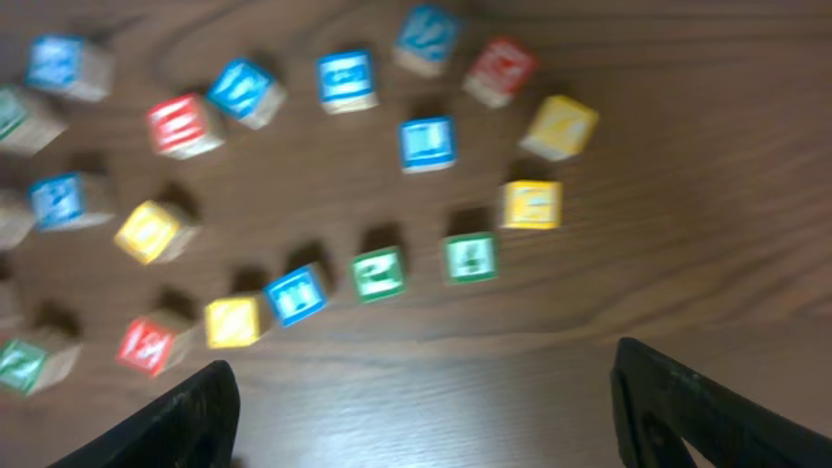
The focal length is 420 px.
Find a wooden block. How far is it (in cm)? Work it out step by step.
Location: (157, 232)
Edges: (136, 258), (176, 207)
Size in pixels = sqrt((176 - 136)**2 + (258 - 207)**2) = 65 px
True size ~ 4.3 cm
Depth = focal length * true size / size in pixels = 420 * 4.3 / 65 = 27.8 cm
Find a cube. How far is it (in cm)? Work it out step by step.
Location: (345, 69)
Edges: (341, 53), (350, 111)
Size in pixels = sqrt((350 - 341)**2 + (111 - 53)**2) = 59 px
True size ~ 3.8 cm
Depth = focal length * true size / size in pixels = 420 * 3.8 / 59 = 27.1 cm
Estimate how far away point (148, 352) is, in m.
0.280
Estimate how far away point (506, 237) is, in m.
0.308
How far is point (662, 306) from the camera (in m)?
0.307
